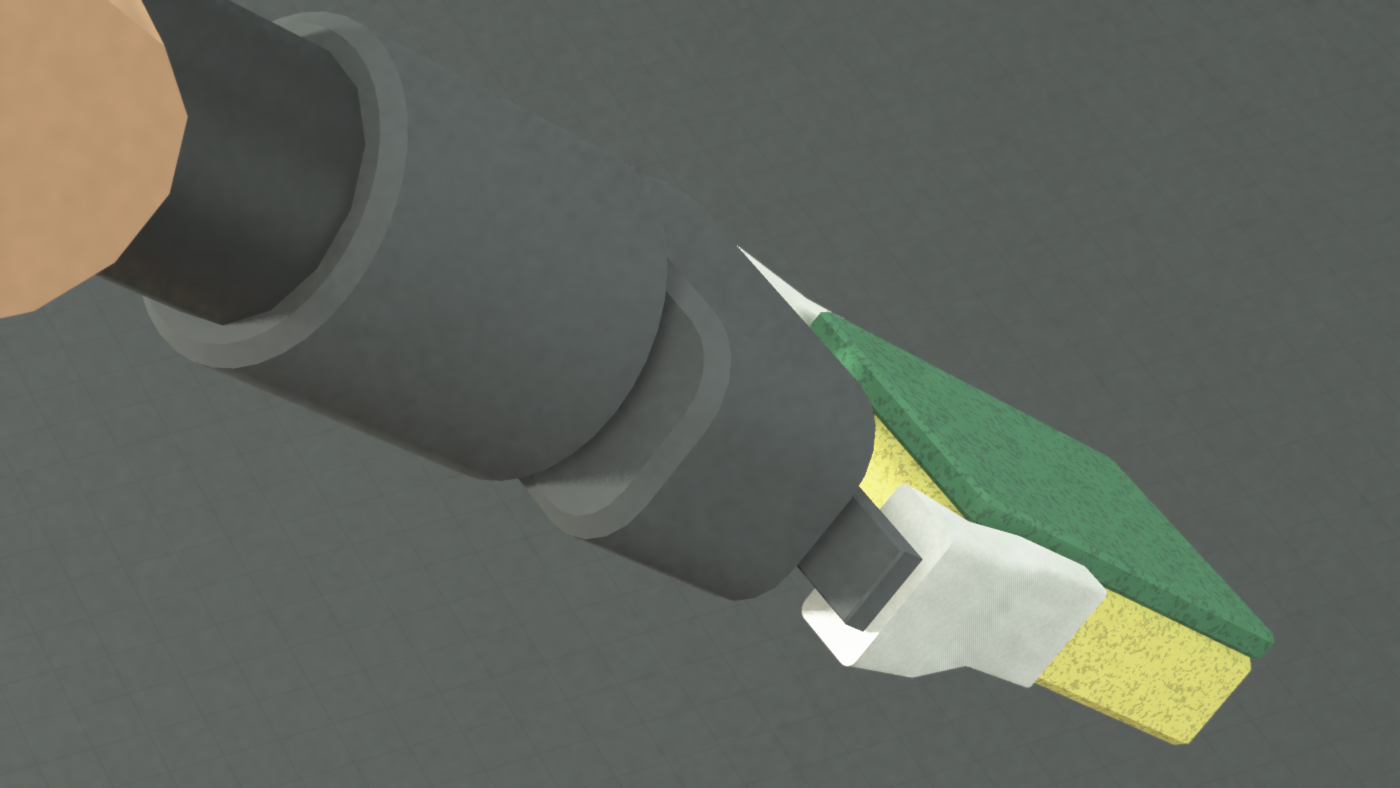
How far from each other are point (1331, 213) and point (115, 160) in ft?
2.97

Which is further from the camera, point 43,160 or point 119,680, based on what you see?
point 119,680

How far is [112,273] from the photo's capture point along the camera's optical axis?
0.65m

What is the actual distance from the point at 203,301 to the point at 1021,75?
87.7 centimetres

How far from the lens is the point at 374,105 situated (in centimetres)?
65.9

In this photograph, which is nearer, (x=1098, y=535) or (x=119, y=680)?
(x=1098, y=535)

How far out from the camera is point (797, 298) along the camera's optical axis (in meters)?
0.81

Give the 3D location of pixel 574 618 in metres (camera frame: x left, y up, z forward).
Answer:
(0.038, -0.068, 1.291)

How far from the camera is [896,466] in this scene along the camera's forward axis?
0.78 meters

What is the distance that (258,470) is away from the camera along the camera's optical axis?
1.33 metres

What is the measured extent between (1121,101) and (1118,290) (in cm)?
10.3

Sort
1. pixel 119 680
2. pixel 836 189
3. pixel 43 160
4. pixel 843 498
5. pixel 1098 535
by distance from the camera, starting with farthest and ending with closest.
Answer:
pixel 836 189, pixel 119 680, pixel 1098 535, pixel 843 498, pixel 43 160

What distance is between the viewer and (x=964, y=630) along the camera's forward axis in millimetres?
742

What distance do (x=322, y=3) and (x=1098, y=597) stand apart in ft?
2.58

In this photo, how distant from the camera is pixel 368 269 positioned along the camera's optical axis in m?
0.65

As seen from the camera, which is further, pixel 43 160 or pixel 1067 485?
pixel 1067 485

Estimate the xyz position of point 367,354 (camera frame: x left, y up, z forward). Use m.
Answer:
(0.052, 0.006, 0.666)

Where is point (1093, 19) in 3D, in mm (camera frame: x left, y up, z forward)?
(-141, 134, 1536)

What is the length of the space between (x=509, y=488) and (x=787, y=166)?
19.0 cm

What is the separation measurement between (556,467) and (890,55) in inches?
32.26

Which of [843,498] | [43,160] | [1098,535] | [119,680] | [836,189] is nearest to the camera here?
[43,160]

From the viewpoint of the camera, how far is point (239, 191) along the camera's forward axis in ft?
2.10

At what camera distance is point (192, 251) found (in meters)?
0.64
